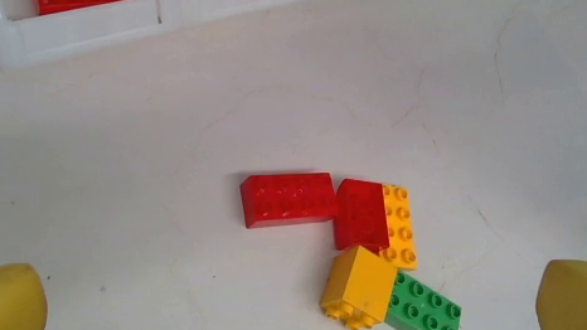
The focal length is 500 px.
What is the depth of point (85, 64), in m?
0.34
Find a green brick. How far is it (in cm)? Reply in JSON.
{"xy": [420, 311], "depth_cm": 33.1}
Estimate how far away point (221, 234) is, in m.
0.33
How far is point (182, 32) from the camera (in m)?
0.39
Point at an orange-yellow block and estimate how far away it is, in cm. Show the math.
Pixel: (358, 292)
Opposite edges: (346, 326), (372, 254)
Apparent size = √((372 − 346)² + (326 − 254)²) = 77 px
Real size ≈ 4.9 cm
Distance from the camera = focal length × real size / apparent size = 500 × 4.9 / 77 = 31.8 cm
